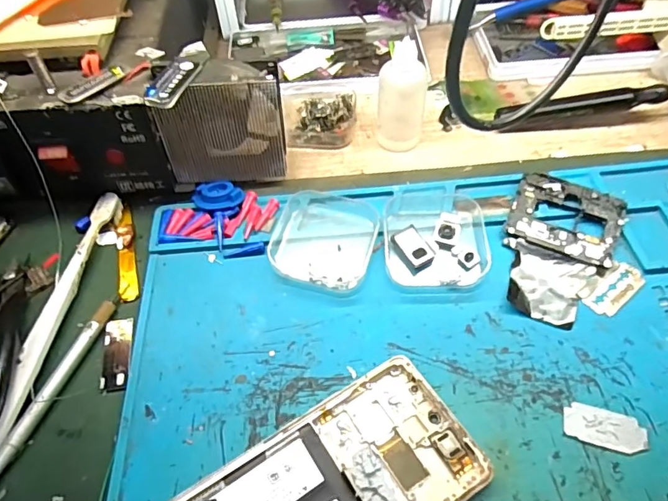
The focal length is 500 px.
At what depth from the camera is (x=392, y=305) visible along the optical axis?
30.0cm

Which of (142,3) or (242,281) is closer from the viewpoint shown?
(242,281)

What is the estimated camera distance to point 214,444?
256 millimetres

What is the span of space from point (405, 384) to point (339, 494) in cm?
6.6

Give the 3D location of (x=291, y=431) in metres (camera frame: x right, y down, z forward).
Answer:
(-0.021, 0.091, 0.250)

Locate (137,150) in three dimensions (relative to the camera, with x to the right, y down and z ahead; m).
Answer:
(-0.128, -0.065, 0.320)

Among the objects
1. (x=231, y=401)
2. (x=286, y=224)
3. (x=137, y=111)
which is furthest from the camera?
(x=286, y=224)

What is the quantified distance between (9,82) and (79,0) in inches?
2.80

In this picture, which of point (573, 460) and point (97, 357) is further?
point (97, 357)

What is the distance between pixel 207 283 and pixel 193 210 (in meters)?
0.06

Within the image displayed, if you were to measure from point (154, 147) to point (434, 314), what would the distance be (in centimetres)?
20.8

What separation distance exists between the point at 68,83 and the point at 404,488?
0.976 ft

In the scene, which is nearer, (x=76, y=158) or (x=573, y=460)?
(x=573, y=460)

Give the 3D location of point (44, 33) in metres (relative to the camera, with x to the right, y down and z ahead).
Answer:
(-0.175, -0.131, 0.295)

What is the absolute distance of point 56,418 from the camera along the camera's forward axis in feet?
0.87

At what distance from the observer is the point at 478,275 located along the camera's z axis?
1.017 ft

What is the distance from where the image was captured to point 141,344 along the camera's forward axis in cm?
28.9

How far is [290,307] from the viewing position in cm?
30.1

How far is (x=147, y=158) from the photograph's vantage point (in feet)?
1.07

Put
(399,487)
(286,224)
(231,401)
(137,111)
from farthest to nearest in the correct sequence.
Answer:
(286,224)
(137,111)
(231,401)
(399,487)

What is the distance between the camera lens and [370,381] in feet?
0.88

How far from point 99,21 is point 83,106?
0.196 feet

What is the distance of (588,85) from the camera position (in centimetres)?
42.8
